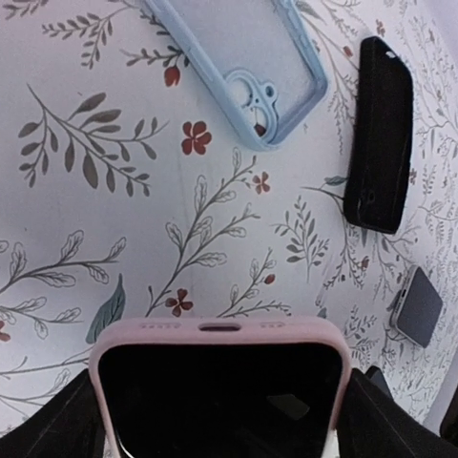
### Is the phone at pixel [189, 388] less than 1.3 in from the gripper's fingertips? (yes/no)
yes

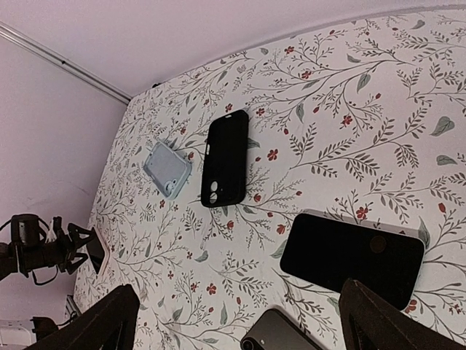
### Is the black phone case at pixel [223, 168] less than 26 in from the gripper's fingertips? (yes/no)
yes

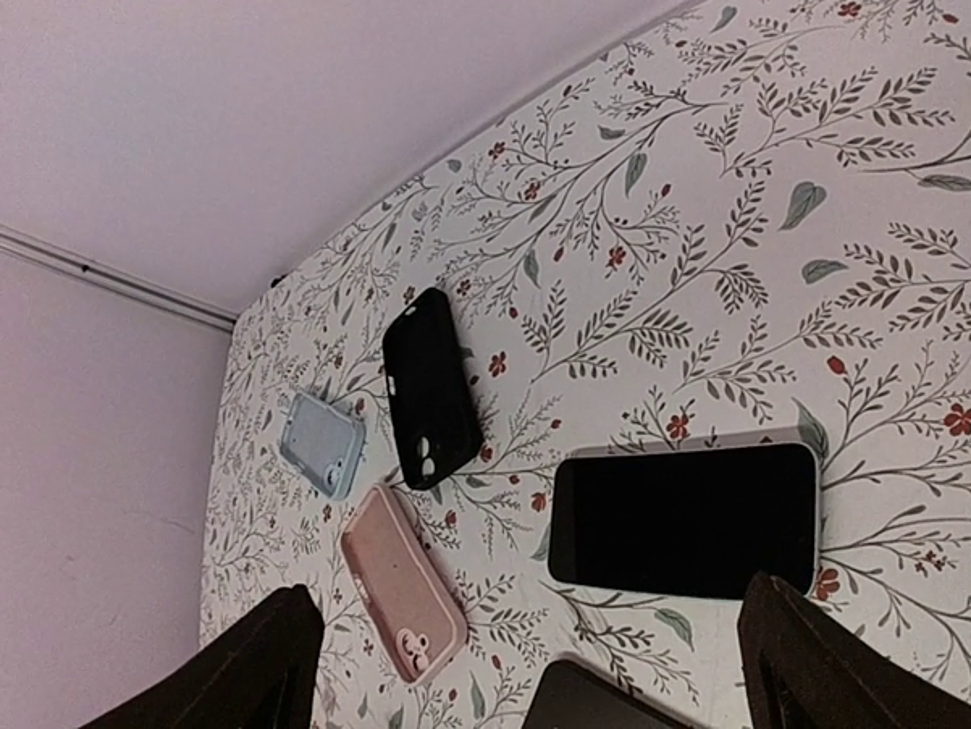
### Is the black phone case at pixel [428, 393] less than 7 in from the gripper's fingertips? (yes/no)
no

